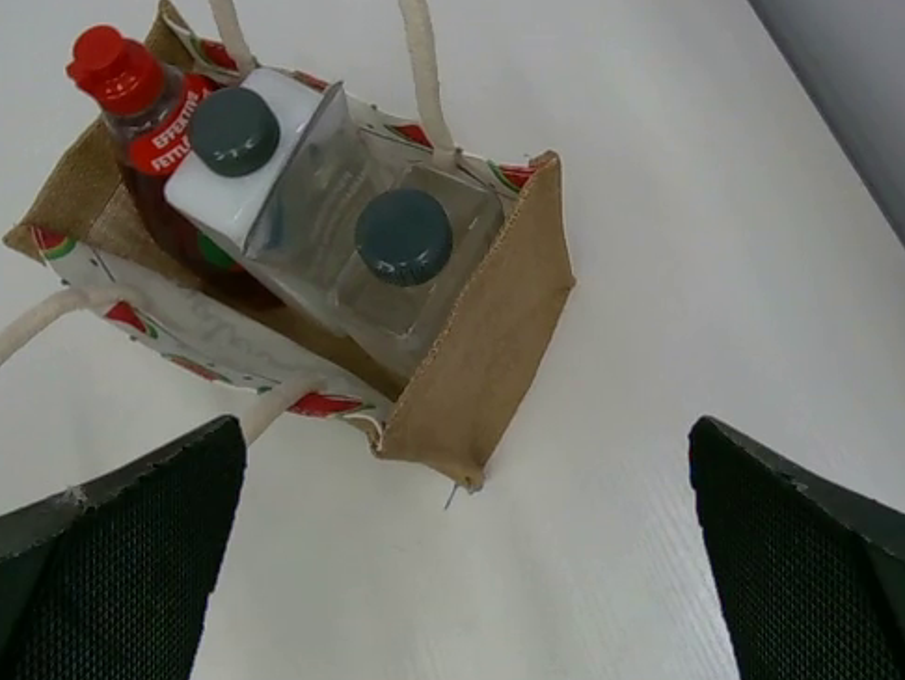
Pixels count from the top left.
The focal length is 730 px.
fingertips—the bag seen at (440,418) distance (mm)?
~160 mm.
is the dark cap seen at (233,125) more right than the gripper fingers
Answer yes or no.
No.
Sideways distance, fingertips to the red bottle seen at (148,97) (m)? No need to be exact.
0.13 m left.
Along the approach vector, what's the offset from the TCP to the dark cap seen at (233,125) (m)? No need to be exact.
~0.17 m.
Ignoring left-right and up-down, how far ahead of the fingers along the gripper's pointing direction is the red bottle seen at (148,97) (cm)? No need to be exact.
~18 cm.
